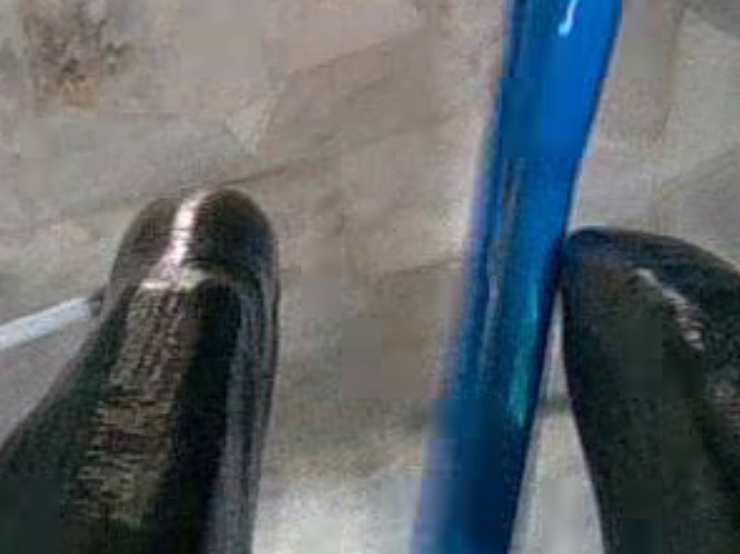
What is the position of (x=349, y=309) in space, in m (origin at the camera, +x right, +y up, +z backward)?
(-0.018, -0.028, -0.924)

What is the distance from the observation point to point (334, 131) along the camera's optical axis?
3.311 ft

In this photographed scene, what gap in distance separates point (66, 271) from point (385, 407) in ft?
1.289

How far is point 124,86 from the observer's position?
3.763 ft

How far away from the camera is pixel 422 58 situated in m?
1.008

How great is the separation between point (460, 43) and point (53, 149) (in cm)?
47.9

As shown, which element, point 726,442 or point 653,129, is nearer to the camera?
point 726,442

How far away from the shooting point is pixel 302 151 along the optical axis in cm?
101.3

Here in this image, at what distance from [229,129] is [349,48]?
15.1 centimetres

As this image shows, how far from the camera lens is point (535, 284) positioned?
0.101 m

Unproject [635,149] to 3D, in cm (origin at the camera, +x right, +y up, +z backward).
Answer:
(23.3, 11.3, -89.3)

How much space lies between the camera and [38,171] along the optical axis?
1141 mm

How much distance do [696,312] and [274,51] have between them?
1049 mm

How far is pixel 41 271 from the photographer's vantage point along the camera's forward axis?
1074 mm

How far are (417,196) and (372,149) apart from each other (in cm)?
7.5

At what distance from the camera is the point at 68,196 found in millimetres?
1105

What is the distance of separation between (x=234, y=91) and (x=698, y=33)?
0.473 meters

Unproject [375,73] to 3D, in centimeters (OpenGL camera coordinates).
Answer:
(0.5, 20.6, -102.1)

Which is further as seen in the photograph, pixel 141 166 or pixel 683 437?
pixel 141 166

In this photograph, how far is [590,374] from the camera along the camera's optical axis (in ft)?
0.286
